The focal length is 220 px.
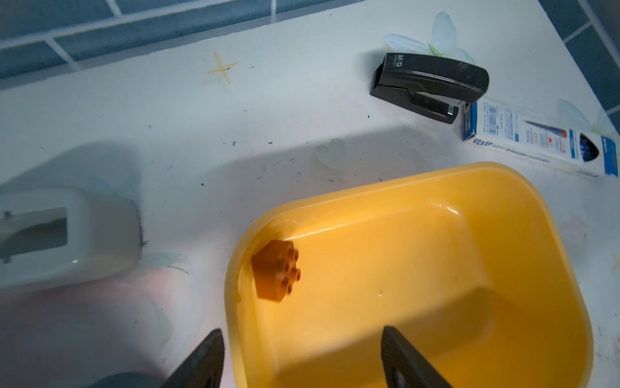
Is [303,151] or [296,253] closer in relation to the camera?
[296,253]

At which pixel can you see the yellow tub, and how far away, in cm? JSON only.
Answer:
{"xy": [436, 268], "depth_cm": 21.1}

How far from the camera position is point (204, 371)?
0.238ft

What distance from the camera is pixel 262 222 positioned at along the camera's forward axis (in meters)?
0.13

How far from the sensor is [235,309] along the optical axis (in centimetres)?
11.9

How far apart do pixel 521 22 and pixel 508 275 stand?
0.33 meters

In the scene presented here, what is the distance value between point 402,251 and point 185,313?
19.5 cm

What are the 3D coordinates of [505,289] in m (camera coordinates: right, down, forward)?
(0.187, 0.069, 0.200)

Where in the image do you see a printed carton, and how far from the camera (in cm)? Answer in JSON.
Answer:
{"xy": [537, 137], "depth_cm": 24.2}

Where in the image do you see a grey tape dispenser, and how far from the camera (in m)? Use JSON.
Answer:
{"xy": [67, 235], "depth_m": 0.130}

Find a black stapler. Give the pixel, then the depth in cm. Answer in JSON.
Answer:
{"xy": [429, 84], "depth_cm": 21.0}

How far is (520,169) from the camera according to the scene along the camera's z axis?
25.2 centimetres

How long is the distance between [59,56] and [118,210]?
0.514ft

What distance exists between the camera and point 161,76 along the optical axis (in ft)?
0.67

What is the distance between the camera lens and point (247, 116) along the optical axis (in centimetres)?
21.1

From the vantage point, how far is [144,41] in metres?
0.22

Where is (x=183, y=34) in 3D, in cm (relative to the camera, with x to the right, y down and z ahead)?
(-12.5, -17.0, 22.8)

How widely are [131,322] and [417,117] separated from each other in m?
0.32

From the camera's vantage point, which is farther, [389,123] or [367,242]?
[389,123]

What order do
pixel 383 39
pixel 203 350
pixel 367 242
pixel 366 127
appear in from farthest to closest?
pixel 383 39, pixel 366 127, pixel 367 242, pixel 203 350

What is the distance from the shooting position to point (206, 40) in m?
0.22
